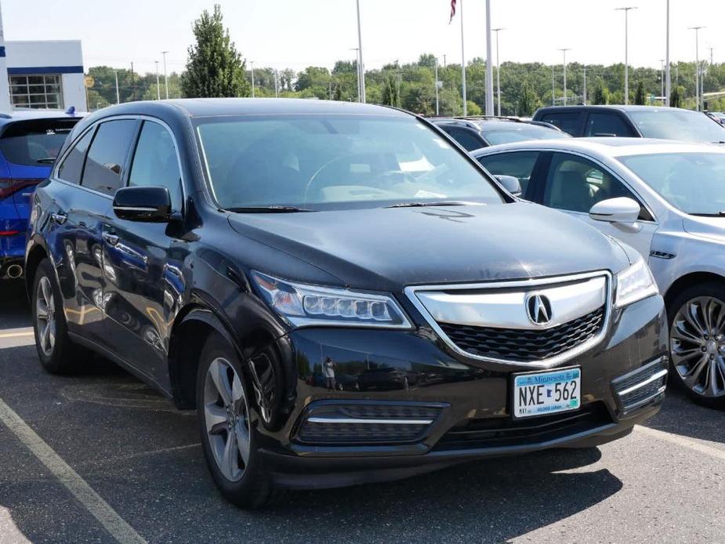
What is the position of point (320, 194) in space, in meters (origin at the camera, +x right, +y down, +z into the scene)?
(-0.20, -0.37, 4.78)

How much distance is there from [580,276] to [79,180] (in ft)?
11.5

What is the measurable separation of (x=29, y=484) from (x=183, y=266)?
1.23 m

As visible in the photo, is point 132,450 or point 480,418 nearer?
point 480,418

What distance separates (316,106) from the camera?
5523 mm

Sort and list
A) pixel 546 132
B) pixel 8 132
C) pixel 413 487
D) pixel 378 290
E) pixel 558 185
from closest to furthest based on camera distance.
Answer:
1. pixel 378 290
2. pixel 413 487
3. pixel 558 185
4. pixel 8 132
5. pixel 546 132

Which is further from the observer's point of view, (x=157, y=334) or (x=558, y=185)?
(x=558, y=185)

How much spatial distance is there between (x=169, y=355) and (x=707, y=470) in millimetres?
2515

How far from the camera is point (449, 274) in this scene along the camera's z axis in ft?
12.4

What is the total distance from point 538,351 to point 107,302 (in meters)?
2.59

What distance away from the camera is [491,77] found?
30297mm

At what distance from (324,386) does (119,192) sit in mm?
1684

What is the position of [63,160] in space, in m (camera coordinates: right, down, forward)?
(-2.01, -0.75, 6.72)

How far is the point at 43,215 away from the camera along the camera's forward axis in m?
6.57

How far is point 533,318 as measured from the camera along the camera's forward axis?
3.74 m

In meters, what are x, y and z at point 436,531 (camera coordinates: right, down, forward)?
(0.29, 1.01, 3.91)

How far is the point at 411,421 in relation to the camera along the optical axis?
366 cm

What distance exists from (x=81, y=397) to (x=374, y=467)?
301 centimetres

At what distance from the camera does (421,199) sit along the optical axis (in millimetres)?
4926

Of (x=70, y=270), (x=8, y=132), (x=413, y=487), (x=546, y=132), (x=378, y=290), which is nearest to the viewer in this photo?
(x=378, y=290)

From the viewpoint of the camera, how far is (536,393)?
374 cm

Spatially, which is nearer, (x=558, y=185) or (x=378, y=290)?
(x=378, y=290)

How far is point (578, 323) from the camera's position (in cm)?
388
